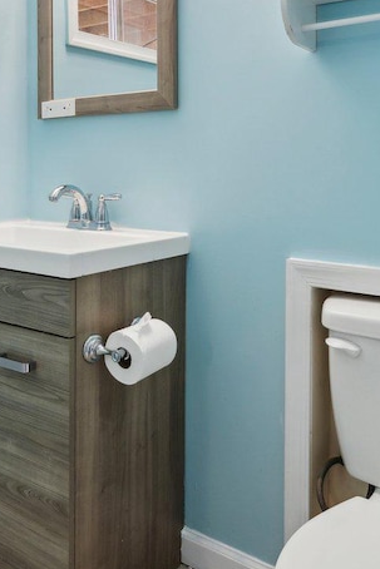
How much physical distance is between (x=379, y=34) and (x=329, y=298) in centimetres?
62

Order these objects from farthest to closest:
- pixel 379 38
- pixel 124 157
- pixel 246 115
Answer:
pixel 124 157 → pixel 246 115 → pixel 379 38

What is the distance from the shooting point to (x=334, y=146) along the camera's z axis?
1.32 meters

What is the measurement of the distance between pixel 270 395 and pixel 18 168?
44.7 inches

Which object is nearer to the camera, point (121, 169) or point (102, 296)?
point (102, 296)

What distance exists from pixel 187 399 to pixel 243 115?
81 cm

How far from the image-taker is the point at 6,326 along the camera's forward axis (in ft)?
4.49

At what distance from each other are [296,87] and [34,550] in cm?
125

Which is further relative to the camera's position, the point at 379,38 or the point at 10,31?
the point at 10,31

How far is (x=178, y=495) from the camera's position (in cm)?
171

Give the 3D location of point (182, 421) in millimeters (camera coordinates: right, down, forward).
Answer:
(-20, 375, 1686)

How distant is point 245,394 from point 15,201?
102cm

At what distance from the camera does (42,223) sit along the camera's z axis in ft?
6.27

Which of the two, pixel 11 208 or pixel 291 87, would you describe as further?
pixel 11 208

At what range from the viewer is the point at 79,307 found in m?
1.25

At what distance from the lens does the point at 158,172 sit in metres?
1.63

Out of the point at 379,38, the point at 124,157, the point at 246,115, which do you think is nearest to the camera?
the point at 379,38

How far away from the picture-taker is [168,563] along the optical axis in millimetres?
1699

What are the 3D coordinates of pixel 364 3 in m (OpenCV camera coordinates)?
(0.41, -0.66, 1.24)

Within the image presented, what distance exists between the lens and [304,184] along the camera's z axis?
54.4 inches

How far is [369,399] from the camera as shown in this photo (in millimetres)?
1263

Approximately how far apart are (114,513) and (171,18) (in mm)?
1284

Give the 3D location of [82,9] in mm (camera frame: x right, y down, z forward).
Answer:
(-347, -886, 1714)
